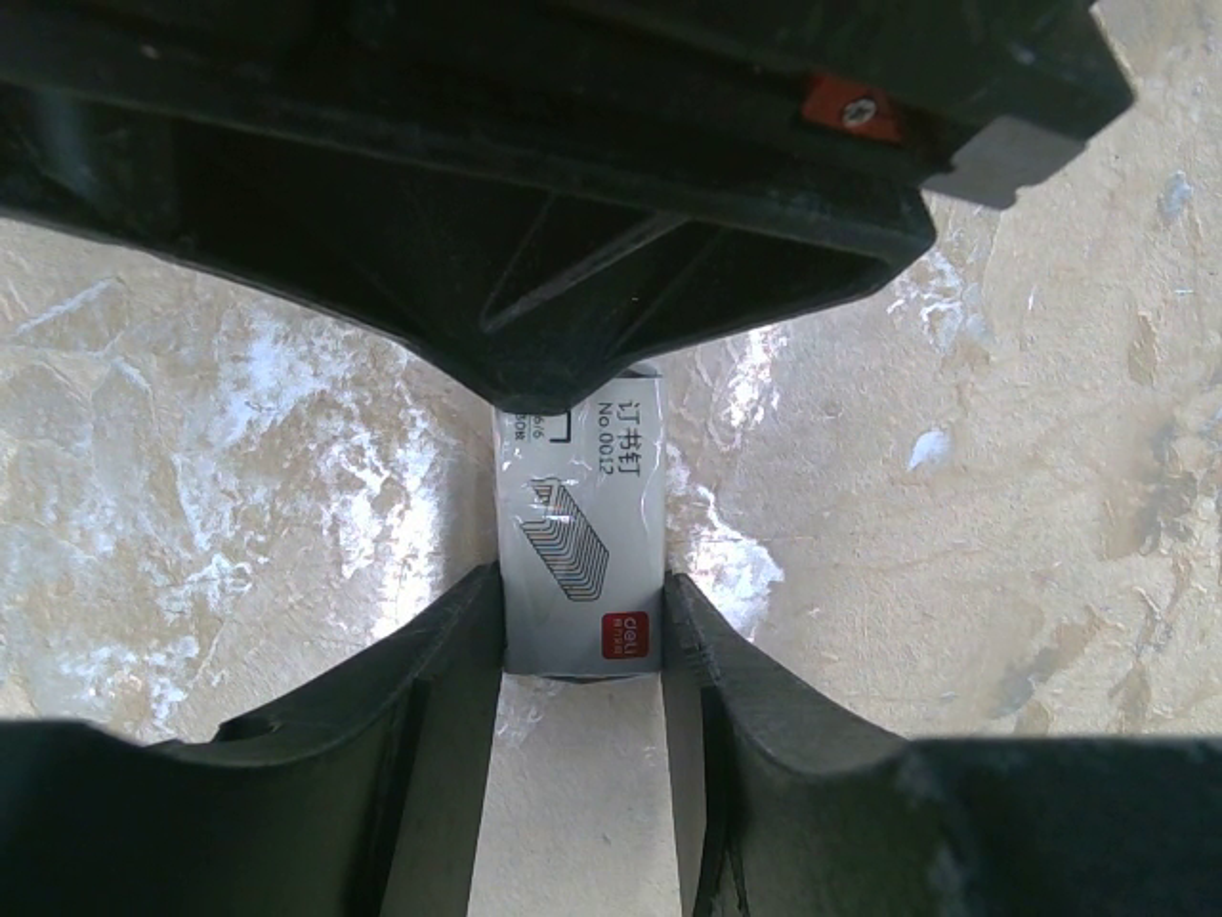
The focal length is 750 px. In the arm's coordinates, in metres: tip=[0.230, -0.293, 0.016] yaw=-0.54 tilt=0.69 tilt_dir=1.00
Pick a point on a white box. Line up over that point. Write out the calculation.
White box: at (583, 554)
Where the gripper would land: (582, 587)
Offset right in the picture ~ 0.001 m
Offset up in the picture ~ 0.011 m
Picture right, in the arm's axes = (cos(yaw), sin(yaw)) = (cos(-0.54), sin(-0.54)) = (0.858, -0.514)
Picture up, in the arm's axes = (-sin(yaw), cos(yaw)) = (0.514, 0.858)
Move = offset right * picture right + offset up * picture up = 0.001 * (0.858, -0.514) + 0.011 * (0.514, 0.858) = (0.007, 0.009) m
Goal = tip + move = (0.230, -0.293) + (0.007, 0.009) = (0.237, -0.284) m
Length of the move = sqrt(0.007**2 + 0.009**2) = 0.011 m
Lined up before the move (within 0.02 m)? 0.011 < 0.02, so yes
